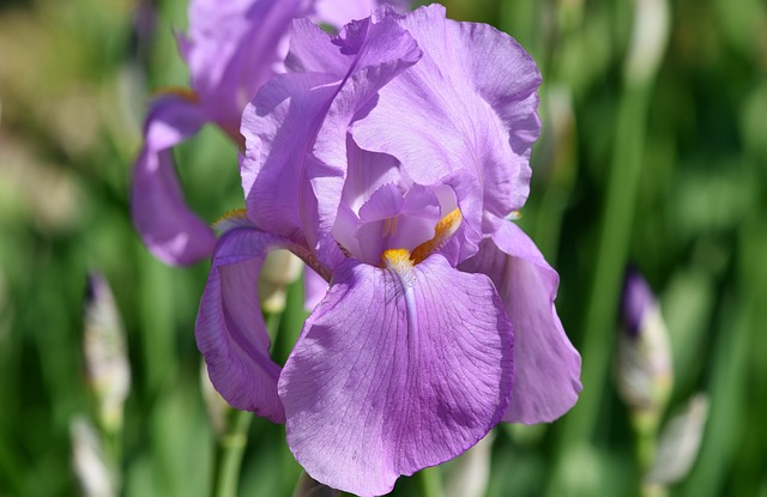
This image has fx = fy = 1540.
Input: Can I get the width of the white papery bud sheath near (106, 353)?
Output: roughly 0.015 meters
Input: What's the end-to-end length of the white papery bud sheath near (106, 353)?
Output: 0.058 meters, roughly.
Input: Which one is closer to the lens, the iris petal near (531, 326) or the white papery bud sheath near (106, 353), in this image?
Output: Closer: the iris petal
